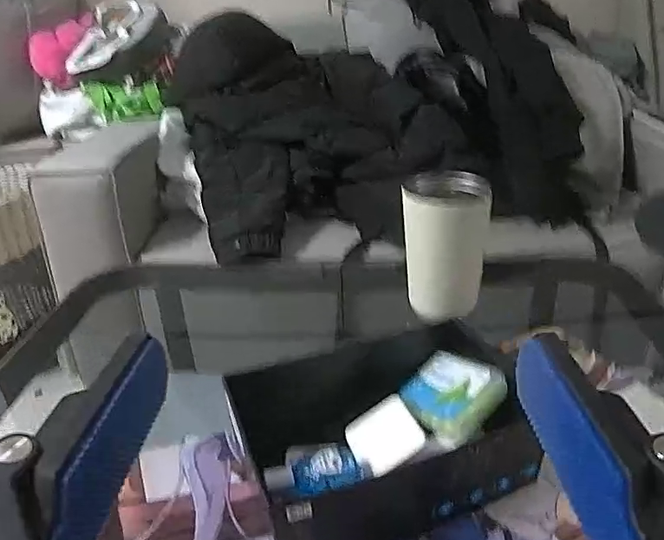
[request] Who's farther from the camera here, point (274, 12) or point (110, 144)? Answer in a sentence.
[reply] Of point (274, 12) and point (110, 144), the one farther from the camera is point (274, 12).
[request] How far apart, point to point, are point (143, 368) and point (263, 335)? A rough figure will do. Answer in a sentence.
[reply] A string stretched from point (143, 368) to point (263, 335) would measure 433mm.
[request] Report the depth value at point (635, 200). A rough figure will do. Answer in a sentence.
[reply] Seen from the camera, point (635, 200) lies at a depth of 963mm.
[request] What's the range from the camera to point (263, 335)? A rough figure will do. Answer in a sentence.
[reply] From the viewpoint of this photo, point (263, 335) is 540mm away.
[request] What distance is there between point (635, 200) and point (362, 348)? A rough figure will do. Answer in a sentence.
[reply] Point (635, 200) and point (362, 348) sit about 868mm from each other.
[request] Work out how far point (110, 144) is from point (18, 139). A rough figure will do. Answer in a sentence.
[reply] Point (18, 139) lies at a distance from point (110, 144) of about 558mm.
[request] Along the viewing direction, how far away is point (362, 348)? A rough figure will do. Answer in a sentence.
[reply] The range from the camera to point (362, 348) is 366mm.
